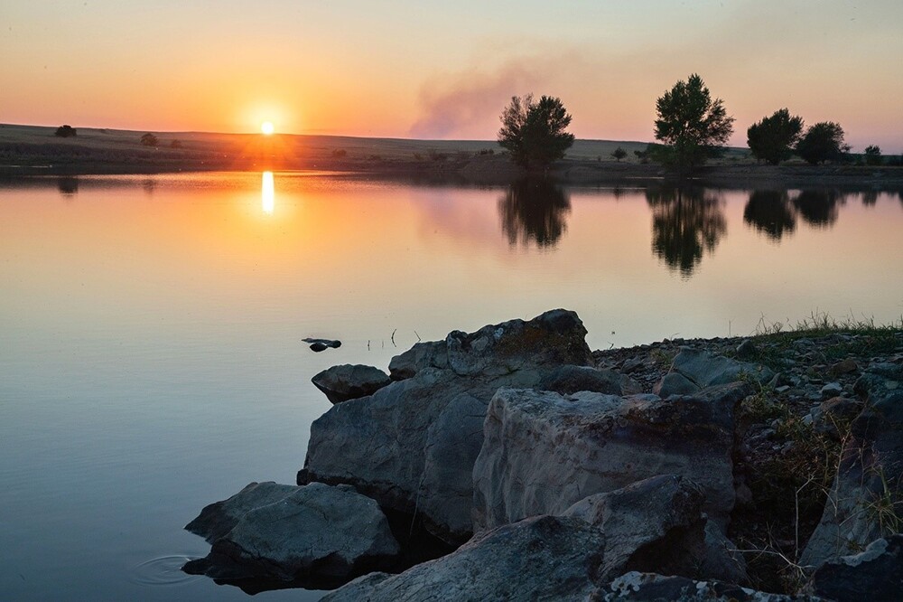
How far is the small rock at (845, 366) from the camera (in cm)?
824.2
